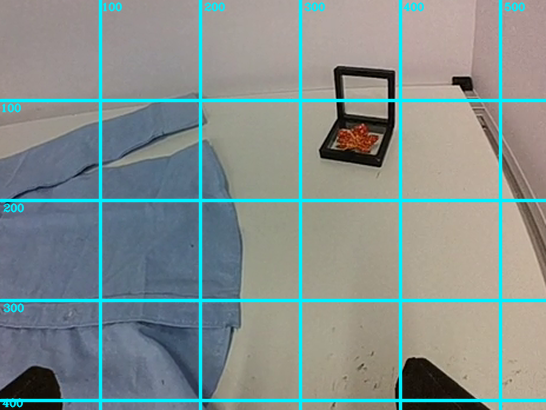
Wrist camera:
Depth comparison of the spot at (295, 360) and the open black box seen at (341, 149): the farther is the open black box seen at (341, 149).
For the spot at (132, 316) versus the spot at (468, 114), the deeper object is the spot at (468, 114).
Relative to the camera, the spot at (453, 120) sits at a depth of 46 cm.
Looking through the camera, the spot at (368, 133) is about 45 cm away.
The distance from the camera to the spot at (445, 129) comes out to 45 cm.
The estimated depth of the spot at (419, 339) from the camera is 27 cm.
